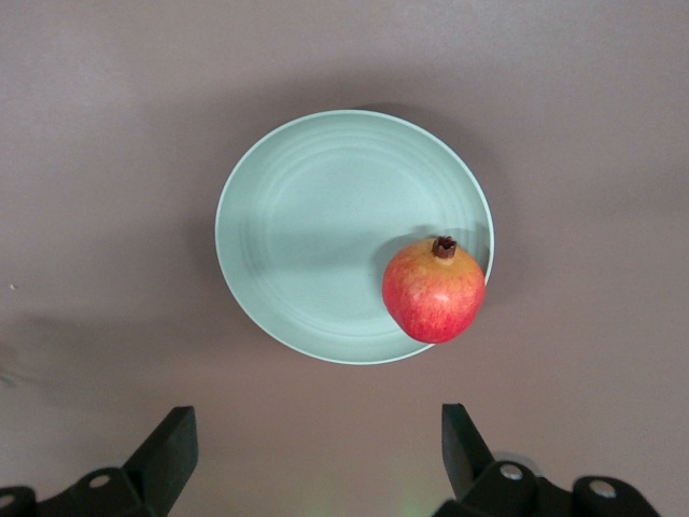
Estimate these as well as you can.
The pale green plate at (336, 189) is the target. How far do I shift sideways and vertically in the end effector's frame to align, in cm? Right by 0.4 centimeters and up by 9.6 centimeters.
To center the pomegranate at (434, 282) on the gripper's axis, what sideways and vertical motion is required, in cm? Right by 7.3 centimeters and up by 2.9 centimeters.
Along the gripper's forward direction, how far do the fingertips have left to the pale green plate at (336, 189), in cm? Roughly 18.6 centimeters.
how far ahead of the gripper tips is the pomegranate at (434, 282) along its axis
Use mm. Roughly 130 millimeters.
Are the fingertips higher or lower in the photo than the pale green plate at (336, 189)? Lower.
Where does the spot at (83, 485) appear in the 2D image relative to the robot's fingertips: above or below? Below.
